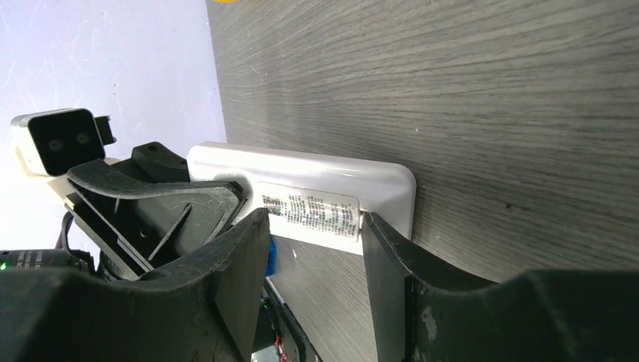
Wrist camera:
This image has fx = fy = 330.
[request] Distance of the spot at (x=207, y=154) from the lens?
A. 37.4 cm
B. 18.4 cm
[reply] B
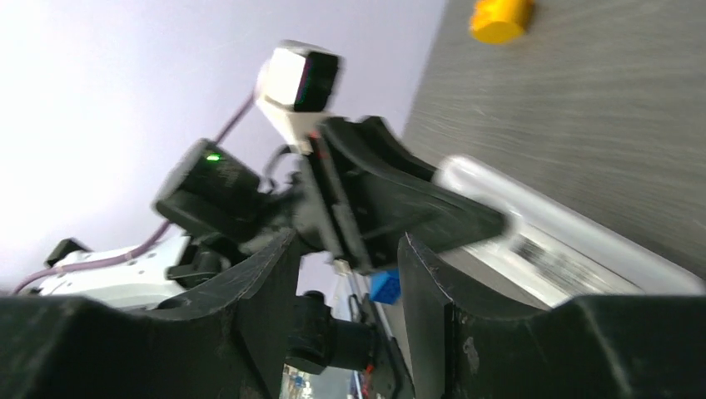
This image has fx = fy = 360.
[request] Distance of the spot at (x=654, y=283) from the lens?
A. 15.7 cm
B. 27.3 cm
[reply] A
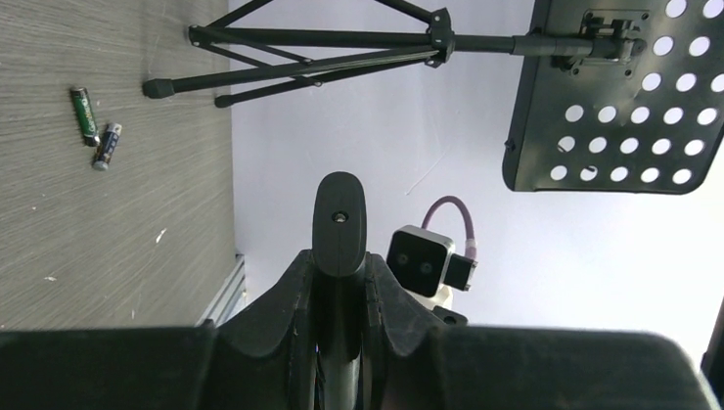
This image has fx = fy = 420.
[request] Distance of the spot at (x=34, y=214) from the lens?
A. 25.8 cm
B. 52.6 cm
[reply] A
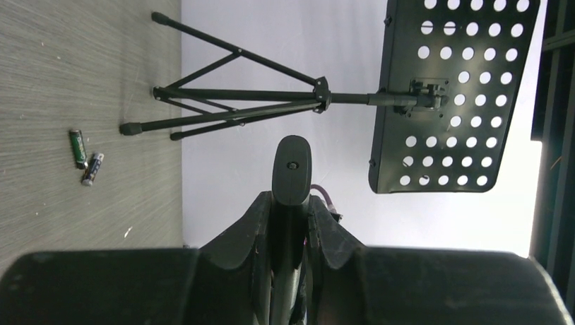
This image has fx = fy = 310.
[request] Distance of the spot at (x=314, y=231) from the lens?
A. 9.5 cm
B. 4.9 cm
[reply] A
